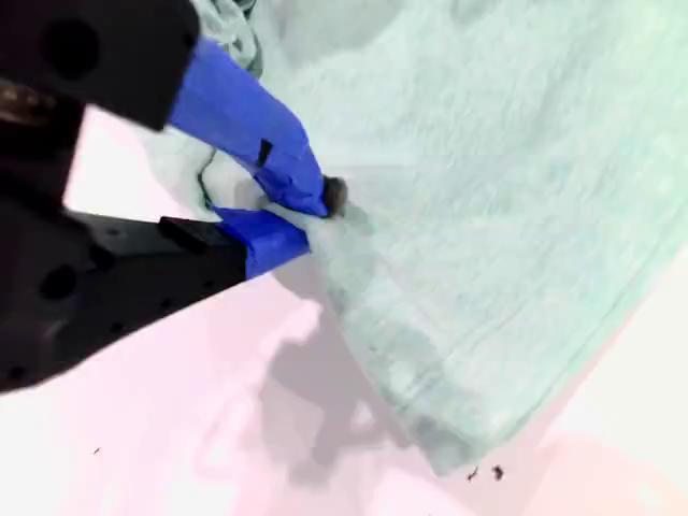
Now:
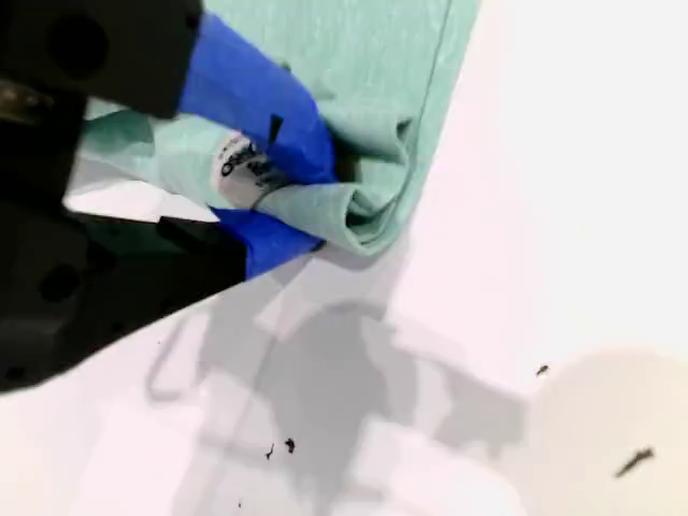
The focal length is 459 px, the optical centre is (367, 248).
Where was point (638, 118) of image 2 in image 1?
out of view
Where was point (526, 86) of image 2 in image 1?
out of view
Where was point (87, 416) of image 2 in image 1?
[247, 387]
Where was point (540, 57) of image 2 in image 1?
out of view
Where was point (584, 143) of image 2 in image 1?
out of view
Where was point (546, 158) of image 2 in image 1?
out of view
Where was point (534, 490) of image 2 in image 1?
out of view
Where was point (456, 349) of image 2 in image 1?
out of view
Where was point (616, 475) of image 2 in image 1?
out of view
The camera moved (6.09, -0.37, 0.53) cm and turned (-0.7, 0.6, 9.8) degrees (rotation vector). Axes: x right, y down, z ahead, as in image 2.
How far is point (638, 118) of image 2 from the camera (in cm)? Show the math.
Match in image 1: out of view, so can't triangulate
Depth: about 7.9 cm
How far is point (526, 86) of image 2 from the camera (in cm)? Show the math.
Match in image 1: out of view, so can't triangulate
Depth: about 8.9 cm
